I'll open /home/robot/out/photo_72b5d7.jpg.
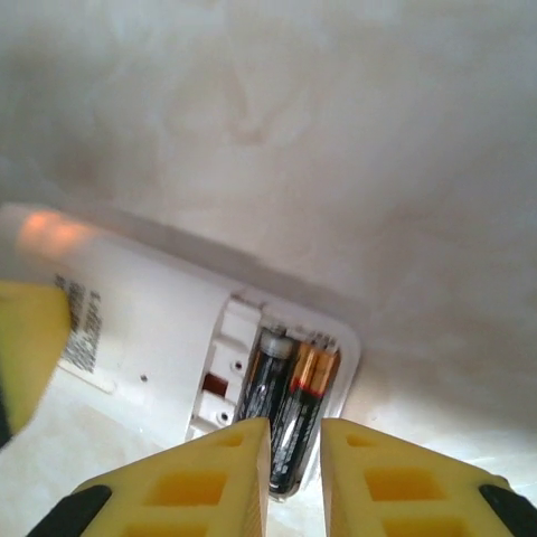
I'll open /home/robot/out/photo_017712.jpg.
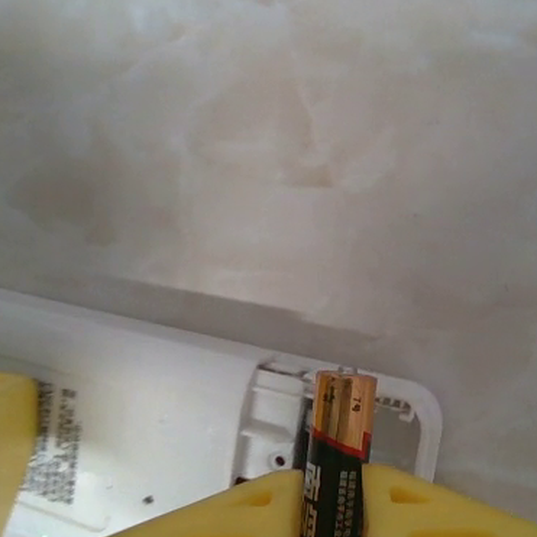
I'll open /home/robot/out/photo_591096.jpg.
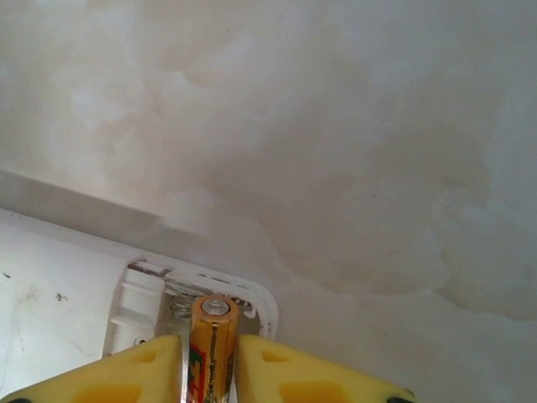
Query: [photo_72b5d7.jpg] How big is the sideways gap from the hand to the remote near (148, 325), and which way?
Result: It comes to 4.1 centimeters left.
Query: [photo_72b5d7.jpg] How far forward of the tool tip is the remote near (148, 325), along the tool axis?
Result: 3.6 centimeters more.
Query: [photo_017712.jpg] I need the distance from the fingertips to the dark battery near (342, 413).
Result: Something like 1.6 centimeters.
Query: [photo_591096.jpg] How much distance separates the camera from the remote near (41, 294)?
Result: Looks like 10.1 centimeters.
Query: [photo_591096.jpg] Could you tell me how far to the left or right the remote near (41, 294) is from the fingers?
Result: 4.2 centimeters left, roughly.
